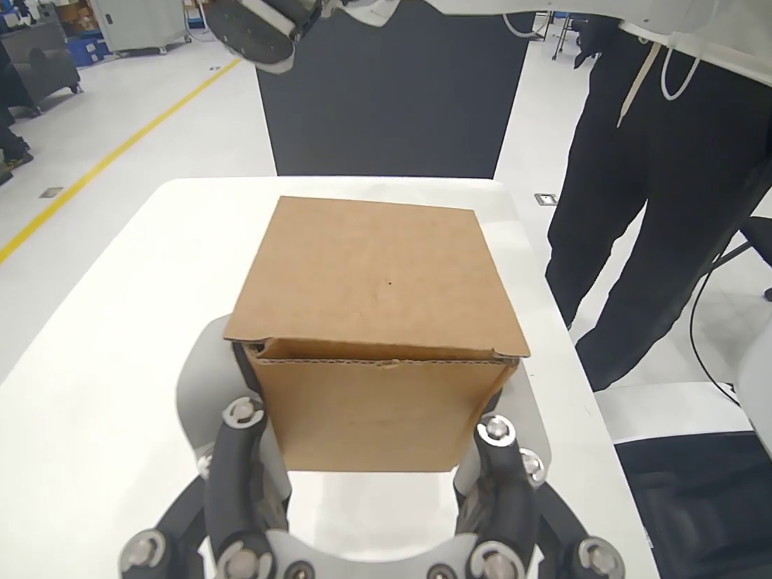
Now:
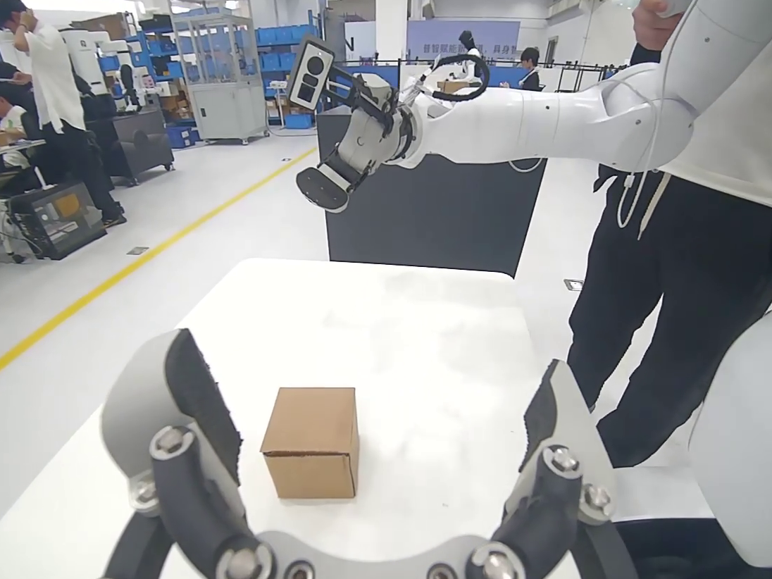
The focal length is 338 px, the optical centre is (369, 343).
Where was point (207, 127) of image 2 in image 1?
[115, 36]
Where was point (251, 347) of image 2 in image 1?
[185, 295]
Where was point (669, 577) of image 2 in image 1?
[660, 493]
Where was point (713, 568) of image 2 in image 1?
[705, 481]
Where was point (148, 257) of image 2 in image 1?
[66, 198]
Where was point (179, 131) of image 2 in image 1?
[84, 45]
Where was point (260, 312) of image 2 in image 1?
[193, 247]
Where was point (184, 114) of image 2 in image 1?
[88, 25]
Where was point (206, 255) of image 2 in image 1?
[133, 190]
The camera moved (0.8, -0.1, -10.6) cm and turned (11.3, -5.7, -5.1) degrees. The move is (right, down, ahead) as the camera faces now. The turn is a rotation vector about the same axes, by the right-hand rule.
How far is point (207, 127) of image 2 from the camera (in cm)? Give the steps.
Match in image 1: (115, 36)
Lens distortion: too large to triangulate
Estimated depth ~ 526.7 cm
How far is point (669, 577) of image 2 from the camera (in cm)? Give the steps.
Match in image 1: (660, 493)
Lens distortion: too large to triangulate
Estimated depth ~ 60.4 cm
